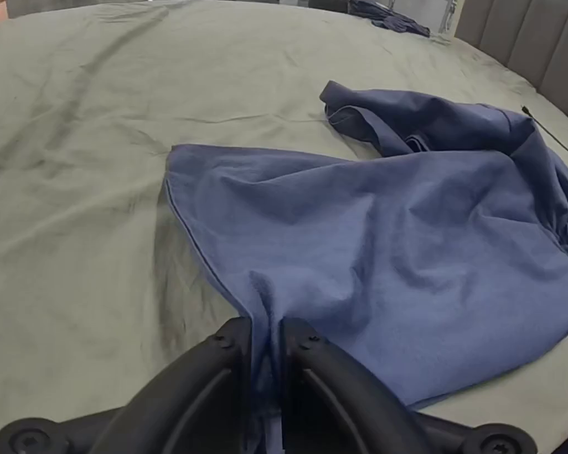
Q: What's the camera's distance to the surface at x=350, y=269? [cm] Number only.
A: 17.4
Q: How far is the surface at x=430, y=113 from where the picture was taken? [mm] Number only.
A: 298
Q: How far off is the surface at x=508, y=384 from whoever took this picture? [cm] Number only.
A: 16.0
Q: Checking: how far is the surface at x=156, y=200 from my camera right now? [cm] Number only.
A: 22.3
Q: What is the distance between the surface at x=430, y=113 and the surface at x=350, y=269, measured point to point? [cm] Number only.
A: 22.4
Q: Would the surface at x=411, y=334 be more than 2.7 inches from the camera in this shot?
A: yes
